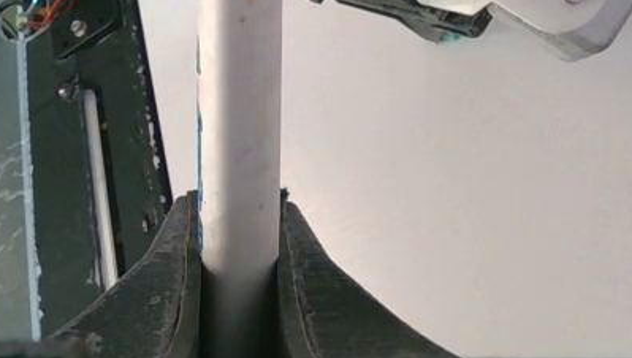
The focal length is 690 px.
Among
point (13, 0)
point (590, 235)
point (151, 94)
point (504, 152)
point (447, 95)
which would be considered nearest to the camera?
point (590, 235)

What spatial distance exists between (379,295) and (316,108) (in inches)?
4.84

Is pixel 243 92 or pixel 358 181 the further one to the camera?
pixel 358 181

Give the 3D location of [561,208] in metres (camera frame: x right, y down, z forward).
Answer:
(0.117, 0.013, 0.342)

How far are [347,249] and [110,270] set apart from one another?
174 millimetres

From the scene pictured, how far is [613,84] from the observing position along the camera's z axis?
0.35 m

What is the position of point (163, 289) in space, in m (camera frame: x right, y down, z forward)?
(-0.021, 0.015, 0.094)

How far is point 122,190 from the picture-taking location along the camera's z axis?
0.47m

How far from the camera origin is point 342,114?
414mm

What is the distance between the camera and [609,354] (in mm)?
315

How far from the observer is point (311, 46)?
44.0 cm

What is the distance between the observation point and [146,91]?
1.628 ft

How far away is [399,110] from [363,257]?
0.09 m

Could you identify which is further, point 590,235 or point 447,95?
point 447,95

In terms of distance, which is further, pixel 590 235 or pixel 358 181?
pixel 358 181

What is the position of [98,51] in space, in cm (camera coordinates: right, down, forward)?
(-17.6, -10.3, 53.4)

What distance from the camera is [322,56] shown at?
0.43 m

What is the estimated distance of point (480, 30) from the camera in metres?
0.29

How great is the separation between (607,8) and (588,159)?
11.7 cm

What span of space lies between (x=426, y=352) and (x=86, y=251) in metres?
0.43

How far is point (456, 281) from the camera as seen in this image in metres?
0.35

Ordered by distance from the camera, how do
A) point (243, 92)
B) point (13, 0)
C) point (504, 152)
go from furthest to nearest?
point (13, 0) > point (504, 152) > point (243, 92)

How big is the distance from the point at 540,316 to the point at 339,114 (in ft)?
0.52
